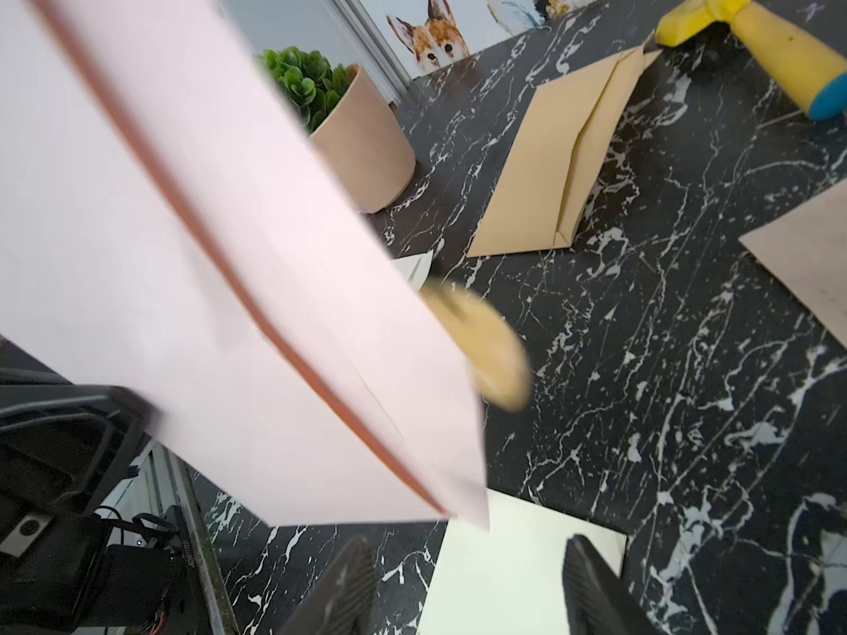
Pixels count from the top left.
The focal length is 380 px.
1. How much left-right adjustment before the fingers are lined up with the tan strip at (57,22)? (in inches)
left 2.5 in
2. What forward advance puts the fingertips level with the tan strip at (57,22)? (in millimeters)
8 mm
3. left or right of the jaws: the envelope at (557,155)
right
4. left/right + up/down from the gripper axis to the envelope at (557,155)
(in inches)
right 3.0 in and up 3.0 in
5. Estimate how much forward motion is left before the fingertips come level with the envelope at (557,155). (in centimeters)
31.0 cm
